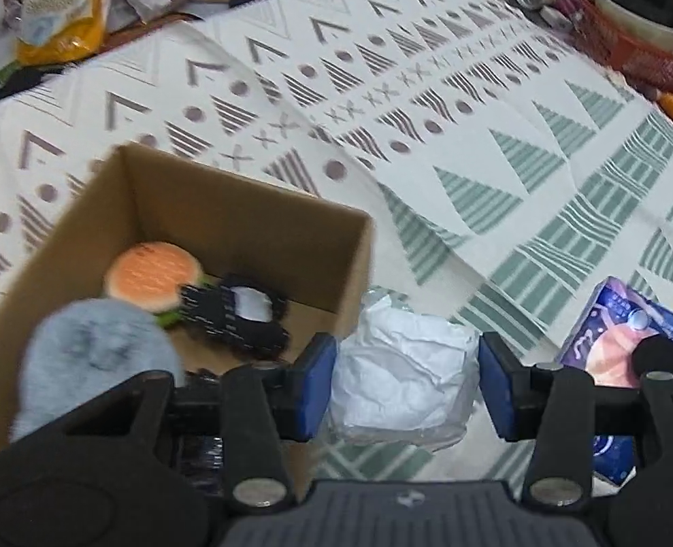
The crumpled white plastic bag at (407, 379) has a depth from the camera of 13.5cm.
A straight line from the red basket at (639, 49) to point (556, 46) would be 11.2cm long.
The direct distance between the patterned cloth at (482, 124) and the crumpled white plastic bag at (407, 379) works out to 36.8cm.
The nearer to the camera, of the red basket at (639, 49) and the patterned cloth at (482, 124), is the patterned cloth.
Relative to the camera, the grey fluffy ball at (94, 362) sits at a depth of 20.9cm.
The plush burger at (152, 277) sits 27.7cm from the camera.
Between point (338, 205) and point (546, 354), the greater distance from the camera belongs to point (546, 354).
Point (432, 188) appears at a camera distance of 39.3cm.
